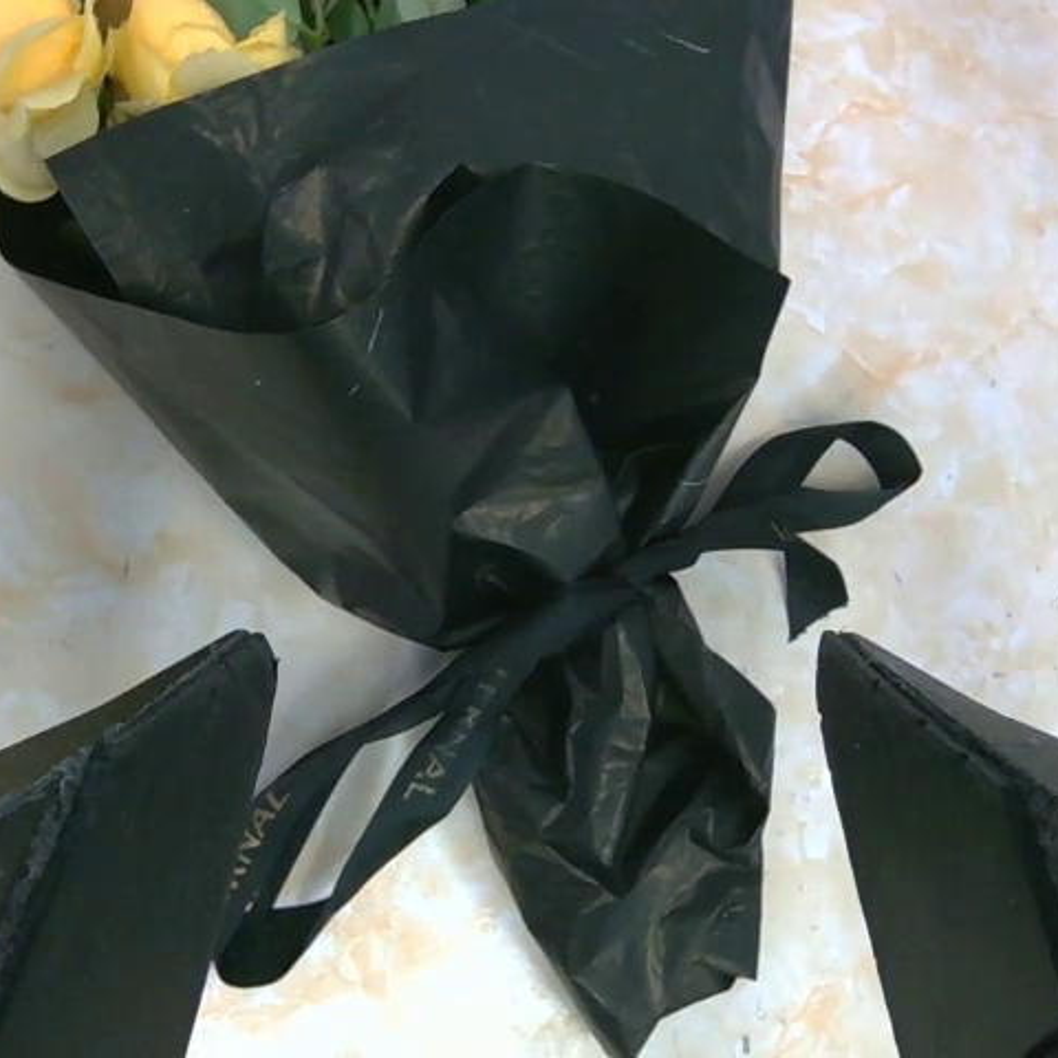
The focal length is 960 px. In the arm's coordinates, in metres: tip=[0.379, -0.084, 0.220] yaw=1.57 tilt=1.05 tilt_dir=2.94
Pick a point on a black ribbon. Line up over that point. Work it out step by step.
Black ribbon: at (768, 508)
Where the gripper would land: (356, 661)
Offset right in the image ≈ 0.155 m
Offset up in the image ≈ 0.060 m
Image right, in the arm's axes = (cos(yaw), sin(yaw)) = (cos(1.57), sin(1.57)) = (0.001, 1.000)
Image up, in the arm's axes = (-sin(yaw), cos(yaw)) = (-1.000, 0.001)
Move = offset right × image right + offset up × image up = 0.155 × (0.001, 1.000) + 0.060 × (-1.000, 0.001) = (-0.060, 0.155) m
New position = tip + move = (0.379, -0.084) + (-0.060, 0.155) = (0.319, 0.071) m
Length of the move = √((-0.060)² + 0.155²) = 0.166 m
Already lined up (within 0.02 m)? 0.166 ≥ 0.02, so no
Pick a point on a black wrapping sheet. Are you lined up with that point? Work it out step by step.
Black wrapping sheet: at (474, 285)
Where the gripper would land: (356, 661)
Offset right in the image ≈ 0.015 m
Offset up in the image ≈ 0.102 m
Image right, in the arm's axes = (cos(yaw), sin(yaw)) = (cos(1.57), sin(1.57)) = (0.001, 1.000)
Image up, in the arm's axes = (-sin(yaw), cos(yaw)) = (-1.000, 0.001)
Move = offset right × image right + offset up × image up = 0.015 × (0.001, 1.000) + 0.102 × (-1.000, 0.001) = (-0.102, 0.015) m
New position = tip + move = (0.379, -0.084) + (-0.102, 0.015) = (0.277, -0.069) m
Length of the move = √((-0.102)² + 0.015²) = 0.103 m
Lined up (within 0.02 m)? 0.103 ≥ 0.02, so no
